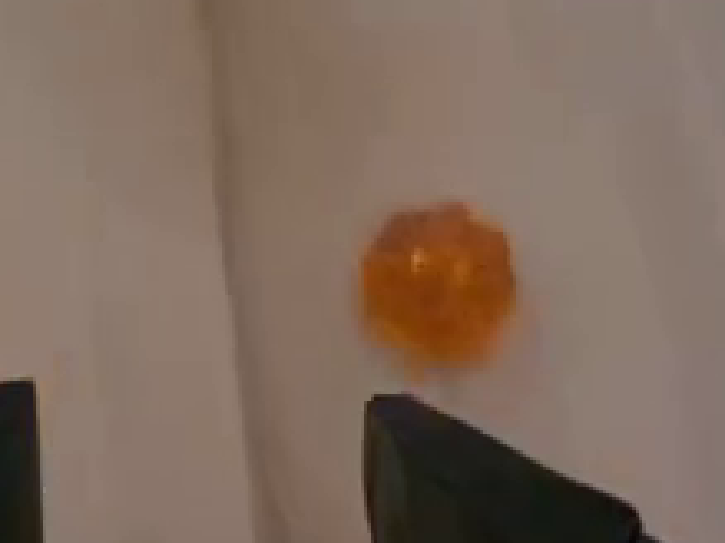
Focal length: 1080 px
The camera is separated from the spot at pixel (150,269) by 17.0 cm.
The spot at pixel (402,64) has a depth from the camera of 18.9 cm.
Along the camera's viewing axis, the spot at pixel (193,28) is 19.0 cm out.
The spot at pixel (451,97) lies at roughly 18.6 cm from the camera.
The spot at pixel (624,435) is at a depth of 16.3 cm.
The estimated depth of the spot at pixel (216,465) from the camera is 15.7 cm.
Along the camera's viewing axis, the spot at pixel (428,187) is 17.9 cm out.
